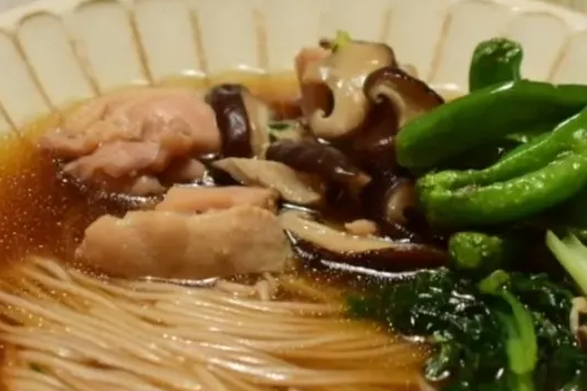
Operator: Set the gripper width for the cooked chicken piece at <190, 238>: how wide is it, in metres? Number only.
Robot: 0.020
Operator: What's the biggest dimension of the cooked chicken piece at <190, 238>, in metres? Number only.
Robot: 0.045
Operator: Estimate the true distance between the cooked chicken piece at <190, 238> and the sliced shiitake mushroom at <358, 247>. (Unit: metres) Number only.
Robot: 0.039
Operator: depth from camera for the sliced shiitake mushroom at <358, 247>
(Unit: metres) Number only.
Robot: 0.492
